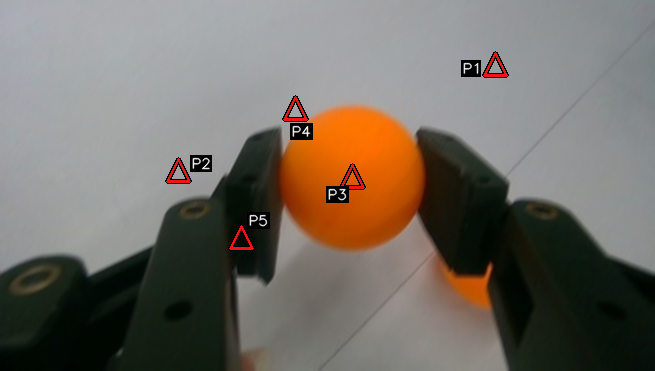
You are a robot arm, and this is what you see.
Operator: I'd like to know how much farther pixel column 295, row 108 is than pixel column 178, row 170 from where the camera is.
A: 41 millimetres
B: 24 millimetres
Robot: B
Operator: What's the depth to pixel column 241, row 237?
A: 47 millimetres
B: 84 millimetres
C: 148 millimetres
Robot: B
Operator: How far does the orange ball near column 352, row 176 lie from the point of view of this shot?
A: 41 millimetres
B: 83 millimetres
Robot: B
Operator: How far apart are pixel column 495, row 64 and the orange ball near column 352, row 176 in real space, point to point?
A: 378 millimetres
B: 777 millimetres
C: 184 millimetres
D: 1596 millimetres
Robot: C
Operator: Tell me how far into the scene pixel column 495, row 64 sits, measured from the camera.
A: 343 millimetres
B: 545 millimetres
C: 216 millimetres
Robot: C
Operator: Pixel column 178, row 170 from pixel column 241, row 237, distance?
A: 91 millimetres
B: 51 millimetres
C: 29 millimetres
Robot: A
